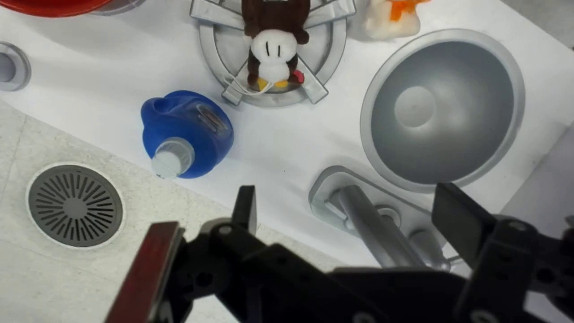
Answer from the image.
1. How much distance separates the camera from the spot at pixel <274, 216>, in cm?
36.4 cm
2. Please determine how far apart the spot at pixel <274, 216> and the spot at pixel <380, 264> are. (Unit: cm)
18.0 cm
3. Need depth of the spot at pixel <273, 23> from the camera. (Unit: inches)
9.9 in
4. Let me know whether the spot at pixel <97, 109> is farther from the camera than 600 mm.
No
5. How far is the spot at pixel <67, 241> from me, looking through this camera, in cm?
86.0 cm
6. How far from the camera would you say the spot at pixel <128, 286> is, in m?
0.087 m
